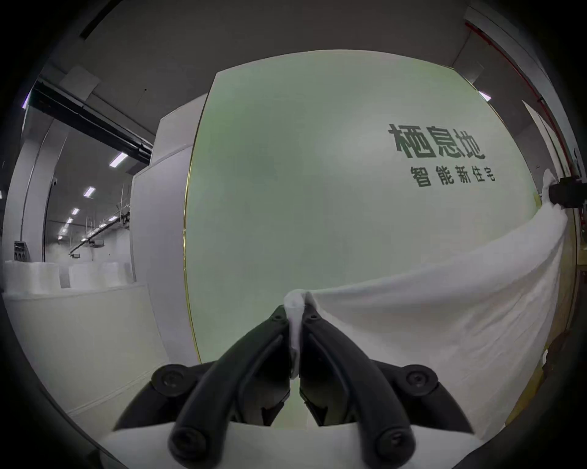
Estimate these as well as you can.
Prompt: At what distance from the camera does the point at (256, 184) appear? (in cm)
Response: 27.6 cm

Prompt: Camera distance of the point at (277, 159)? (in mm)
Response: 283 mm

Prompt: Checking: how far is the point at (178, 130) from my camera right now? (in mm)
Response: 497 mm

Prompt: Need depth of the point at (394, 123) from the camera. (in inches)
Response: 10.9 in

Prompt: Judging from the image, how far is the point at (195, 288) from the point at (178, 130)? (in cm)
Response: 62.0 cm

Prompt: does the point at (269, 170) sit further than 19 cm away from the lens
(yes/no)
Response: yes

